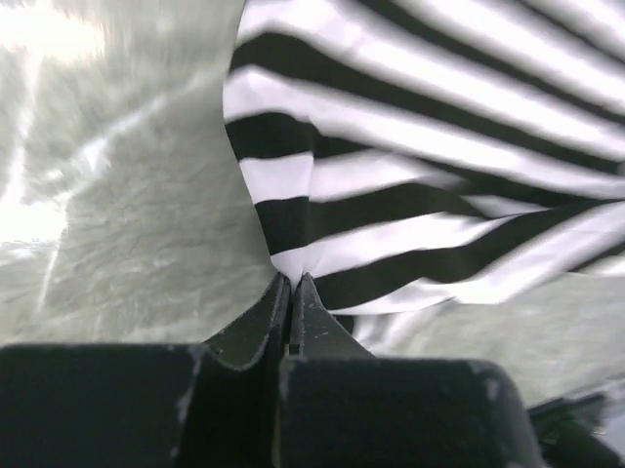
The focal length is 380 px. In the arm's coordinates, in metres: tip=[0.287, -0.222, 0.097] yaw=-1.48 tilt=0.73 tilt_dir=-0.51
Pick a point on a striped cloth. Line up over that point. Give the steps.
Striped cloth: pixel (428, 146)
Where the gripper would land: (240, 232)
Gap right in the image: about 0.123 m
Gap up in the image: about 0.044 m
Image right, in the arm's axes = (cos(yaw), sin(yaw)) = (cos(-1.48), sin(-1.48)) = (0.091, -0.996)
Image up, in the arm's axes = (-sin(yaw), cos(yaw)) = (0.996, 0.091)
Move = gap right * image right + gap up * image up = 0.123 * (0.091, -0.996) + 0.044 * (0.996, 0.091) = (0.055, -0.119) m
Target = tip + move = (0.287, -0.222) + (0.055, -0.119) = (0.342, -0.341) m
Length of the move = sqrt(0.055^2 + (-0.119)^2) = 0.131 m
Lined up before the move (within 0.02 m)? 0.131 >= 0.02, so no
